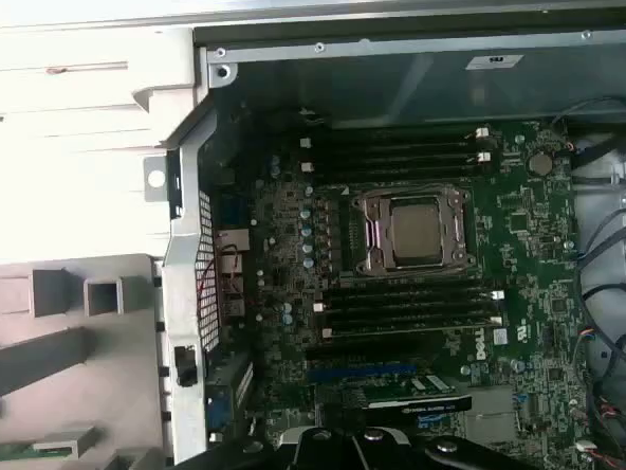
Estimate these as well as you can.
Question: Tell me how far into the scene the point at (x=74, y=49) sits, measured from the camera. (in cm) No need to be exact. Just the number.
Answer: 38

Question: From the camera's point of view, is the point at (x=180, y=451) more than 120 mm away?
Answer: Yes.

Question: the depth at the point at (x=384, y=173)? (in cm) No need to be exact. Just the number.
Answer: 36

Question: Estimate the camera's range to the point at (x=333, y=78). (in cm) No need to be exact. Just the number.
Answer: 25

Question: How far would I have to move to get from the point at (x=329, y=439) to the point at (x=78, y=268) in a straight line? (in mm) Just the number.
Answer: 331

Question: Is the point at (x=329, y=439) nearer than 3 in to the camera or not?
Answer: No.

